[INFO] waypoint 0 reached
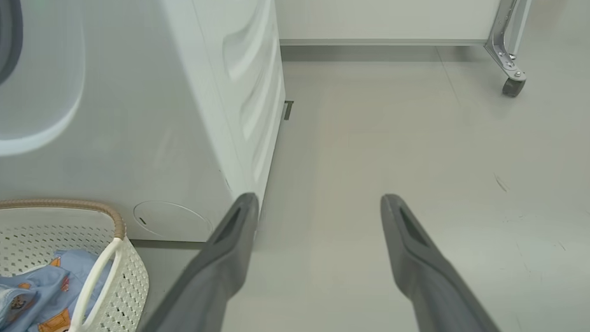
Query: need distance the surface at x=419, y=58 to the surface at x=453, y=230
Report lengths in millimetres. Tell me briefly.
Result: Looks like 606 millimetres.
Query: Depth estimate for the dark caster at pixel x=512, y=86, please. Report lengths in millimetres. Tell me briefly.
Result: About 748 millimetres from the camera.
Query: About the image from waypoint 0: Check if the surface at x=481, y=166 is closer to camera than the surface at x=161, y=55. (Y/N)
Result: N
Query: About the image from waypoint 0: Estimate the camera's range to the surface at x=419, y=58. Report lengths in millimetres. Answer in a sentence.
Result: It's roughly 923 millimetres from the lens.
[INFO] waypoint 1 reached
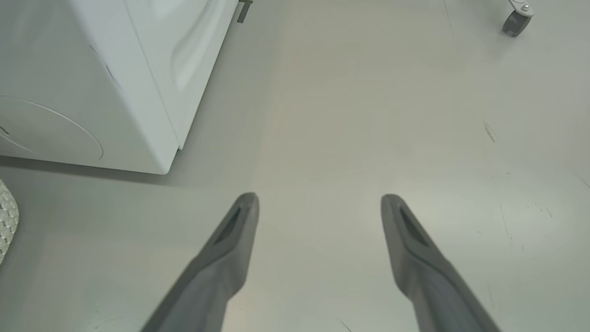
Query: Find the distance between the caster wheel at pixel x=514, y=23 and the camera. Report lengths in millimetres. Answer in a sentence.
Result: The caster wheel at pixel x=514, y=23 sits about 630 millimetres away.
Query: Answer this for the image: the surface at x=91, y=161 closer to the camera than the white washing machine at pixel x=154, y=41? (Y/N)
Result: N
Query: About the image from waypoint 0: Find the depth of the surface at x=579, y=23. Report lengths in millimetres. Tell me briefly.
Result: Close to 1052 millimetres.
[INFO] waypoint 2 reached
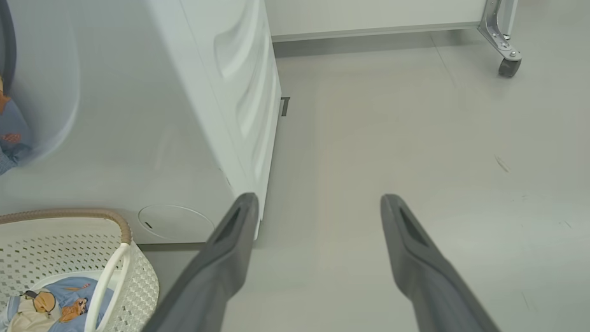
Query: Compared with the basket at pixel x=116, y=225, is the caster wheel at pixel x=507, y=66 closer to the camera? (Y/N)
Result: N
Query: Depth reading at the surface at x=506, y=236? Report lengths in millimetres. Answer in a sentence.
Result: I'd estimate 468 millimetres.
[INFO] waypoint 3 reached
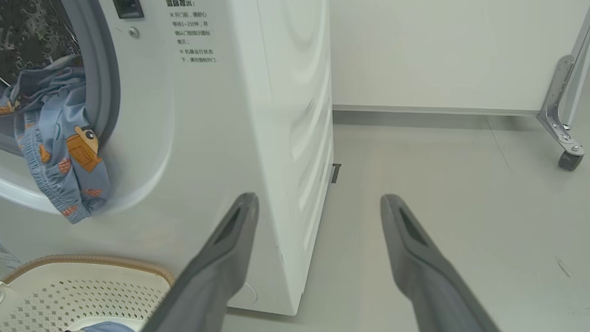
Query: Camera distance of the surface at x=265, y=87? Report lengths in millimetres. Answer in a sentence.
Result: I'd say 290 millimetres.
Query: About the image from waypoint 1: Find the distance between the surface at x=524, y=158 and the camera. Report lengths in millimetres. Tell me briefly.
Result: Roughly 454 millimetres.
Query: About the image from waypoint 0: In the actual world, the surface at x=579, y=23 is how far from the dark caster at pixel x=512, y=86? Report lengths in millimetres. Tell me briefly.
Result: About 649 millimetres, straight-line.
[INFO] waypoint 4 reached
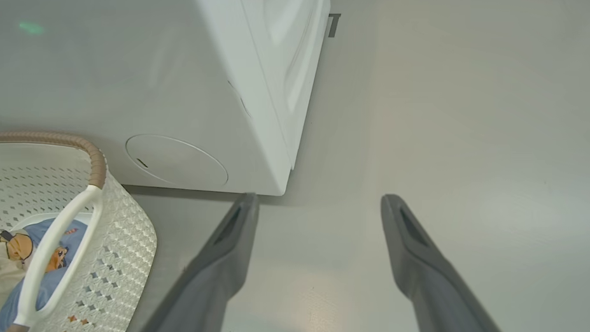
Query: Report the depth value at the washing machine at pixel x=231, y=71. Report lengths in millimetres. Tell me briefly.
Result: Roughly 222 millimetres.
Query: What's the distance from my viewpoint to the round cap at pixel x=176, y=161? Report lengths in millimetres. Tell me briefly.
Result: Estimated at 330 millimetres.
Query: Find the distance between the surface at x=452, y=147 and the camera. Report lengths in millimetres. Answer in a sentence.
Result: I'd say 398 millimetres.
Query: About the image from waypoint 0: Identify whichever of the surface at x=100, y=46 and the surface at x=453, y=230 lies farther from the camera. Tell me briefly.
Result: Farther: the surface at x=453, y=230
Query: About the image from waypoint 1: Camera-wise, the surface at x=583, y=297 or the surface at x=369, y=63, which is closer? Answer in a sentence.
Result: The surface at x=583, y=297 sits closer.
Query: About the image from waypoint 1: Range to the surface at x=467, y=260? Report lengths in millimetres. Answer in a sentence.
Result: The camera is 358 millimetres from the surface at x=467, y=260.
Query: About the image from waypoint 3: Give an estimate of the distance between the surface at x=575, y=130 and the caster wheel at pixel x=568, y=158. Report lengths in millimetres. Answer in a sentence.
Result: That's roughly 222 millimetres.
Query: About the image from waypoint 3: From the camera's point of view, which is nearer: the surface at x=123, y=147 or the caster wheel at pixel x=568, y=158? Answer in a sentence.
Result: The surface at x=123, y=147 is closer to the camera.
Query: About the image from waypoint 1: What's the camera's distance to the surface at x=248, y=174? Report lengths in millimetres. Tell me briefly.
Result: Looks like 400 millimetres.
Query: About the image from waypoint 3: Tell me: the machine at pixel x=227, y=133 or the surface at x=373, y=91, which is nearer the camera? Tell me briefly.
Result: Should be the machine at pixel x=227, y=133.
